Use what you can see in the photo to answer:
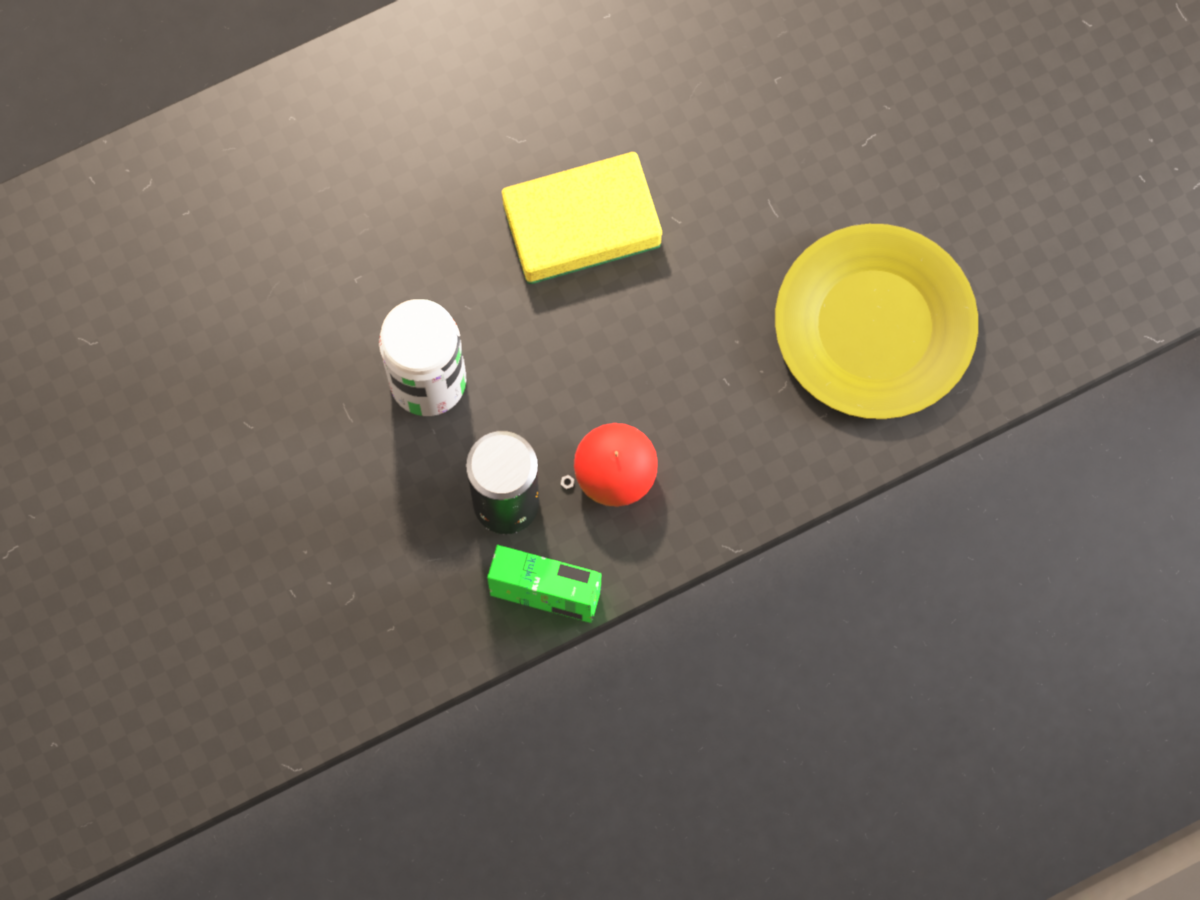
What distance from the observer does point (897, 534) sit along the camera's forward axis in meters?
3.07

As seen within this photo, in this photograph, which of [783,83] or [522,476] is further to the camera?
[783,83]

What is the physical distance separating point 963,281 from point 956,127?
5.54 inches

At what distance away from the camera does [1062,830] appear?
298.9 centimetres

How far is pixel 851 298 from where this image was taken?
2151 millimetres

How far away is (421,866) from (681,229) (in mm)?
1071

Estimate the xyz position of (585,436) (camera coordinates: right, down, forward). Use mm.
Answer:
(-12, -11, 2087)

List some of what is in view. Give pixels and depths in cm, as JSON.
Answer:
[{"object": "plate", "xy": [876, 321], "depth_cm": 214.6}, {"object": "sponge", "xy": [581, 218], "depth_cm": 213.2}]

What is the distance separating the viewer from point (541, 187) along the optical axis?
7.015 feet

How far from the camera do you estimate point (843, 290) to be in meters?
2.15

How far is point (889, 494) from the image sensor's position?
3.08 m

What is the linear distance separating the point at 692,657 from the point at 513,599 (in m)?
0.97

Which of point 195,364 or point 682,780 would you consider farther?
point 682,780

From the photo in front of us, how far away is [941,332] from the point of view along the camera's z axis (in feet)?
7.02

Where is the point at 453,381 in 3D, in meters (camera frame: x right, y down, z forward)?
(-0.115, -0.054, 2.064)

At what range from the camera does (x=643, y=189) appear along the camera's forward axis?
7.016 ft

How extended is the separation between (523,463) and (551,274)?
225 millimetres

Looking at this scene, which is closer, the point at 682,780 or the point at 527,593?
the point at 527,593
